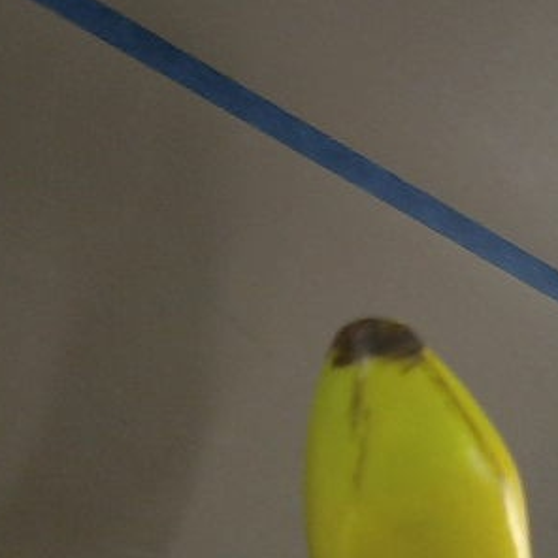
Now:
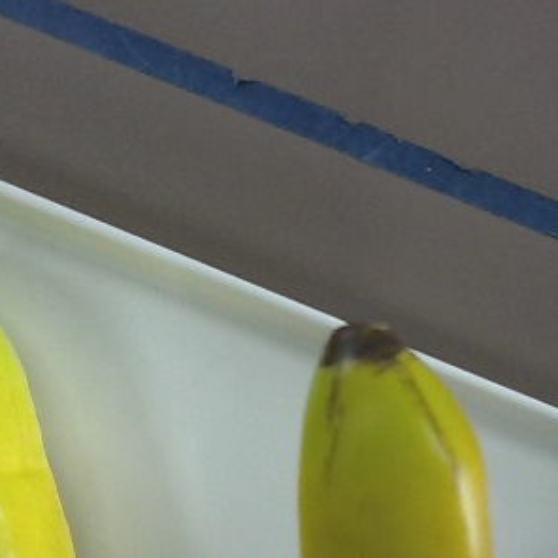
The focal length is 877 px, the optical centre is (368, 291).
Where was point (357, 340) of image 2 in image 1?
moved
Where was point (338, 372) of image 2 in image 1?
moved
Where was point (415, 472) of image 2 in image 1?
moved
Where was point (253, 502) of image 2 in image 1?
out of view
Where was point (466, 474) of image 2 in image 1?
moved
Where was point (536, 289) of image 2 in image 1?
out of view
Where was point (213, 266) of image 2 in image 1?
out of view
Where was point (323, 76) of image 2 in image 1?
out of view
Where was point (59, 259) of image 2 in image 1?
out of view
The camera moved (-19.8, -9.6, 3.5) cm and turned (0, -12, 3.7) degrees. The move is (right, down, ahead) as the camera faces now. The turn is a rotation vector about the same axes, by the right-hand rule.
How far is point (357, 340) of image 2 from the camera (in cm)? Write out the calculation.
Match in image 1: it moved, so can't triangulate
Depth ≈ 17.0 cm
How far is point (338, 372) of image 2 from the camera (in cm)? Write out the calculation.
Match in image 1: it moved, so can't triangulate
Depth ≈ 16.3 cm
